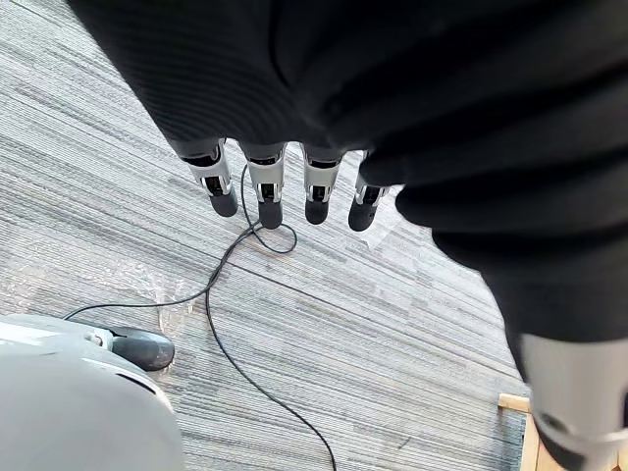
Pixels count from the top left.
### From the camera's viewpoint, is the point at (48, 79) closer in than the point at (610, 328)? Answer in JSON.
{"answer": false}

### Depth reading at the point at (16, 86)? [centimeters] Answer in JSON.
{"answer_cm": 51.2}

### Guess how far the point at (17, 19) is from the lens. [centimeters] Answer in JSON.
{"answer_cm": 52.0}

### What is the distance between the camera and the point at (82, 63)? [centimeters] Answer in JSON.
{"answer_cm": 55.5}

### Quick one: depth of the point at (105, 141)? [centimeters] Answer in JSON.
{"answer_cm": 55.5}

